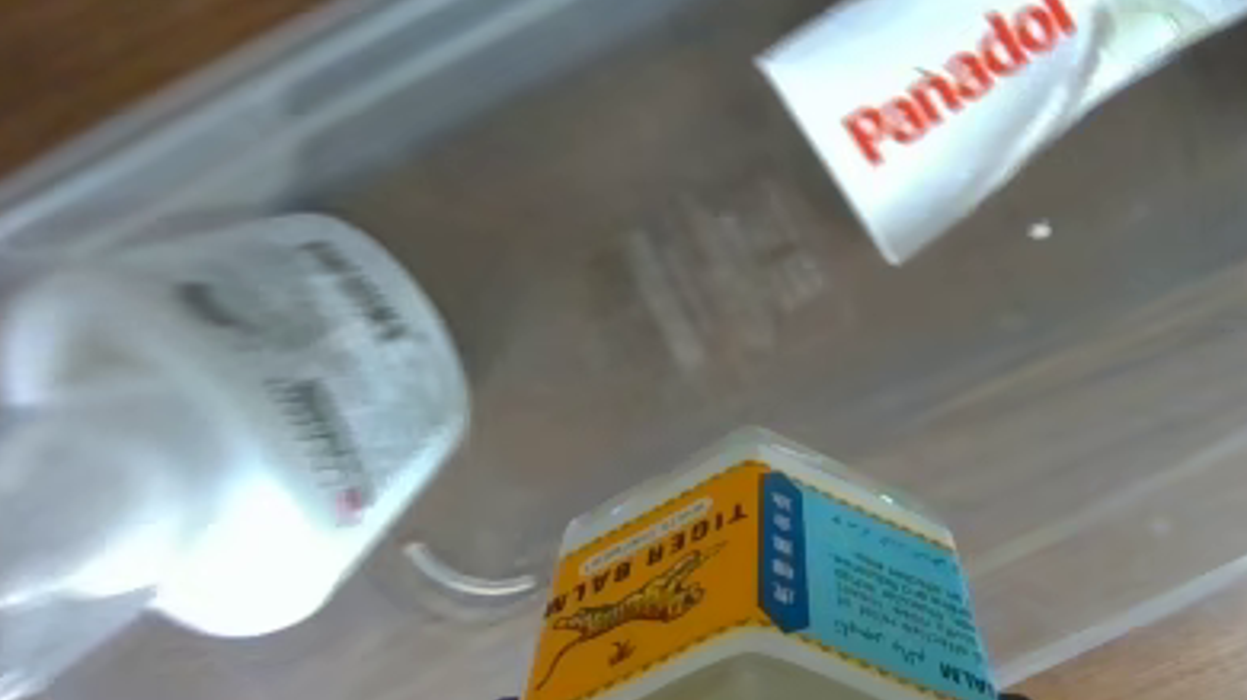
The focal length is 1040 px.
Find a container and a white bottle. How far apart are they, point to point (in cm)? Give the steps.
Container: at (1242, 324), depth ≈ 25.7 cm
White bottle: at (228, 381), depth ≈ 15.1 cm
Offset across the image ≈ 19.7 cm
Depth offset = 25.7 − 15.1 = 10.6 cm
Straight-line distance = √(offset across the image² + depth offset²) = √(19.7² + 10.6²) = 22.4 cm
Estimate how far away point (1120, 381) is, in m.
0.26
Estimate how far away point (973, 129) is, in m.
0.21
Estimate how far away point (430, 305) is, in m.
0.24
